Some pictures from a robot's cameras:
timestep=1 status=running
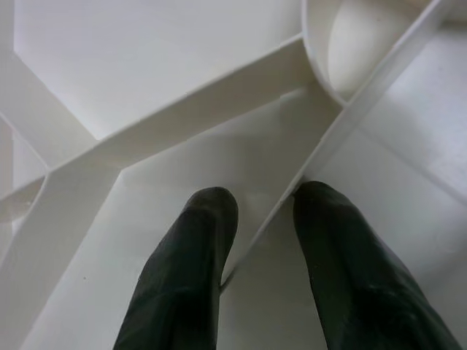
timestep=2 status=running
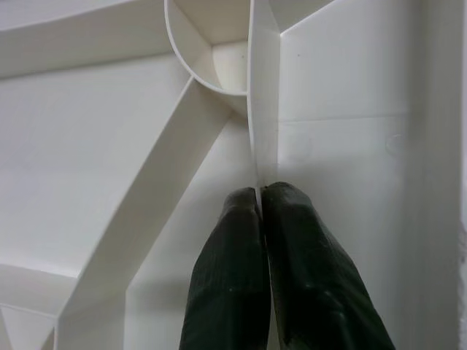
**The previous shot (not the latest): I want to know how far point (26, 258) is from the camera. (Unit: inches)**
About 4.7 in

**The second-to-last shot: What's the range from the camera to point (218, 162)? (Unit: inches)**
About 4.3 in

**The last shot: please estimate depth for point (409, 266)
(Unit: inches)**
About 3.9 in

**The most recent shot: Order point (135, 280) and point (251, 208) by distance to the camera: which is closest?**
Point (251, 208)

